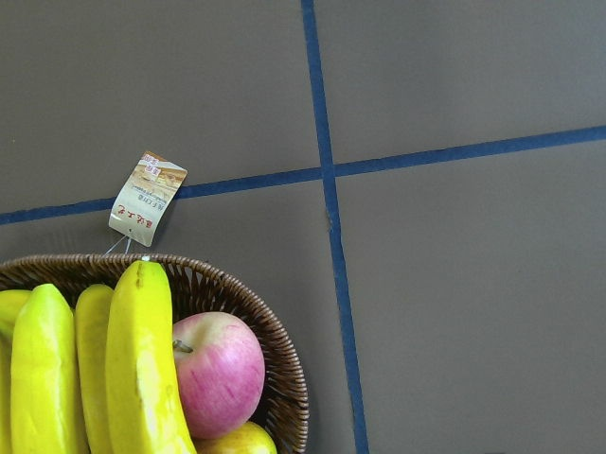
Need the camera-distance difference: point column 139, row 121 minus the pink apple at column 218, row 374. Give it in inches.
Around 3.8 inches
Estimate the distance between the camera and point column 532, row 258. Give it in inches.
Around 13.2 inches
Let me know the depth of point column 569, row 245. Give it in inches.
Around 13.1 inches
